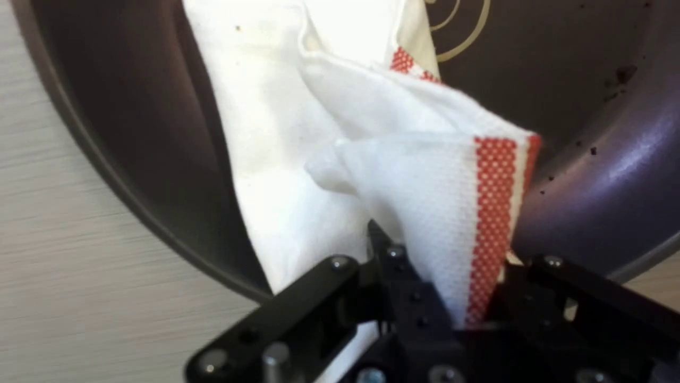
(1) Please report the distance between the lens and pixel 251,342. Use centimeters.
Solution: 8.8cm.
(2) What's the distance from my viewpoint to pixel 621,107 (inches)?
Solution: 8.2in.
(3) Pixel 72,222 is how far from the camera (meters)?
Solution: 0.234m.
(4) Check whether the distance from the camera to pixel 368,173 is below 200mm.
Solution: Yes.
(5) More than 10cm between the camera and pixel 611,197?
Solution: Yes.
